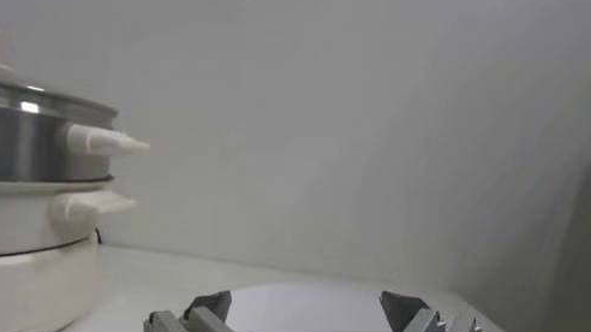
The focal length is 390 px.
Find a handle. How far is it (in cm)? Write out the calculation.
Location: (75, 206)
Opposite edges: (50, 208), (136, 202)
Apparent span = √((136 − 50)² + (208 − 202)²) = 86 px
Physical span ≈ 8.3 cm
Distance = focal length × physical span ÷ apparent span = 390 × 8.3 ÷ 86 = 37.6 cm
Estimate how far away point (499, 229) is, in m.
0.74
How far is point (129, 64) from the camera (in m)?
0.68
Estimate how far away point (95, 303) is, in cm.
46.4
